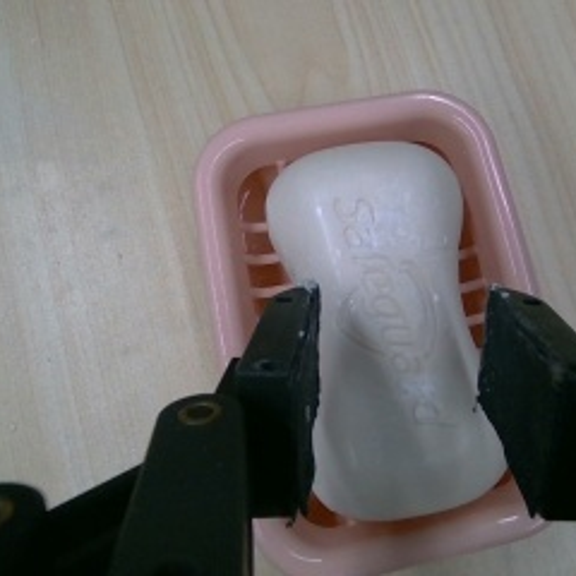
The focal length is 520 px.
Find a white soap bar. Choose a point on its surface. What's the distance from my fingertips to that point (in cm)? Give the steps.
Where the fingertips would meet: pixel (390, 318), depth ≈ 11.2 cm
White soap bar: pixel (382, 298), depth ≈ 12.1 cm
Ahead = object depth - fingertip depth = 12.1 - 11.2 = 0.9 cm
Right of the fingertips ≈ -0.1 cm
Down from the fingertips ≈ -0.4 cm
Distance = sqrt(ahead^2 + right^2 + down^2) = sqrt(0.9^2 + (-0.1)^2 + (-0.4)^2) = 1.0 cm
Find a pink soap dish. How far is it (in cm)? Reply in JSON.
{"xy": [224, 217], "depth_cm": 13.7}
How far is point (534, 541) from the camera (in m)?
0.16
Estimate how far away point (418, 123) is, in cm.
14.6
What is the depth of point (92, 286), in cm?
16.4
